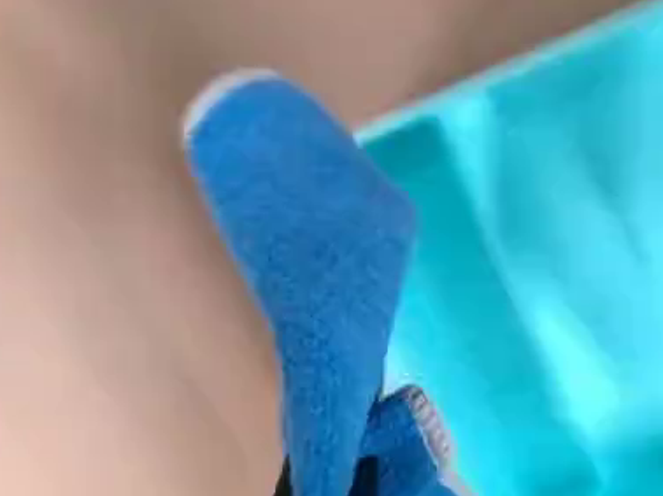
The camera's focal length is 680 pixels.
> Is it the case that the point at <0, 244> lies farther from the camera than the point at <525, 286>? Answer yes or no.
Yes
> Depth estimate for the point at <156, 342>, please. Tell me briefly.
Measured from the camera, the point at <156, 342> is 412 mm away.
> So is the point at <465, 65> further from the camera than 620 mm, would you say? Answer yes or no.
No
> please estimate depth for the point at <632, 412>
Tell me briefly.
In camera coordinates, the point at <632, 412> has a depth of 353 mm.
